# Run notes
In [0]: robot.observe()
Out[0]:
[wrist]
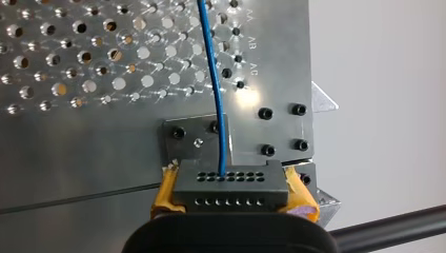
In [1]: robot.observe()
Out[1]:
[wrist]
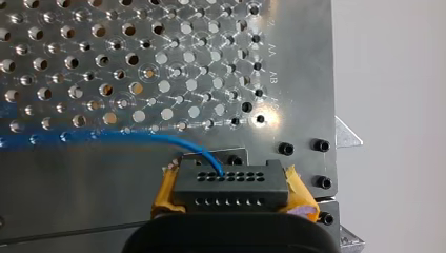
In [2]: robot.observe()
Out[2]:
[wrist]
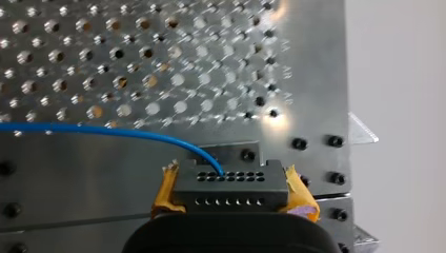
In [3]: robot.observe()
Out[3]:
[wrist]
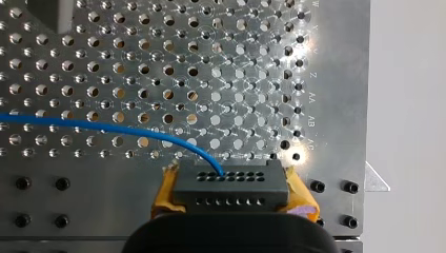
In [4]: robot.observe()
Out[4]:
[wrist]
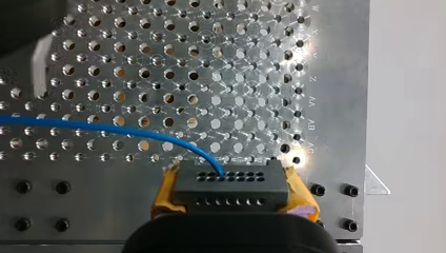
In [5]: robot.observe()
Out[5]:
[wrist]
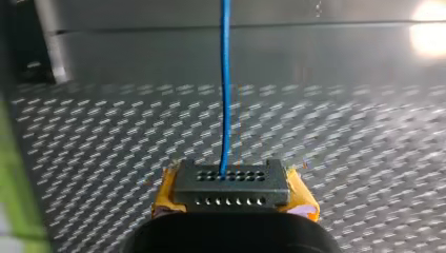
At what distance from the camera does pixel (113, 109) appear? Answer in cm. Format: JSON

{"result_cm": 32.7}

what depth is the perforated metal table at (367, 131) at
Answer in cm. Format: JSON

{"result_cm": 28.7}

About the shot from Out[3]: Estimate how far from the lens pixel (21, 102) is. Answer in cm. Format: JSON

{"result_cm": 25.4}

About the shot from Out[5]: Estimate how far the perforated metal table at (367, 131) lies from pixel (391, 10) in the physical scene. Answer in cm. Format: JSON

{"result_cm": 10.1}

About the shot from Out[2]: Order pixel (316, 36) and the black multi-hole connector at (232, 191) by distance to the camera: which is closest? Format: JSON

{"result": "black multi-hole connector at (232, 191)"}

